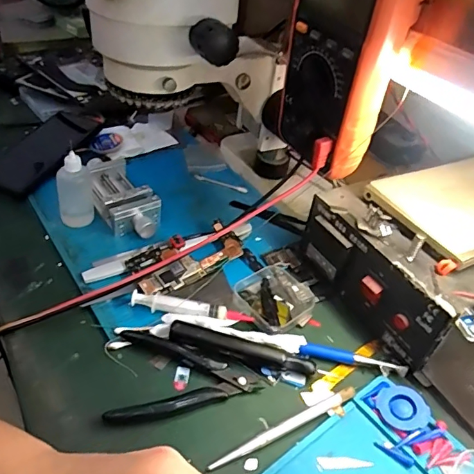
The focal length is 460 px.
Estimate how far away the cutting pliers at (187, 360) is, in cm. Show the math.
Edges: (102, 419), (263, 381)
Real span across the line of sight ~ 13.4 cm
Span in the image = sqrt((263 - 102)**2 + (419 - 381)**2) = 165 px
Distance = focal length * real span / span in the image = 460 * 13.4 / 165 = 37.4 cm
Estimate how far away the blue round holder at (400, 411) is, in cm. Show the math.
Edges: (376, 408), (430, 408)
Real span across the line of sight ~ 4.2 cm
Span in the image = 430 - 376 = 54 px
Distance = focal length * real span / span in the image = 460 * 4.2 / 54 = 35.8 cm
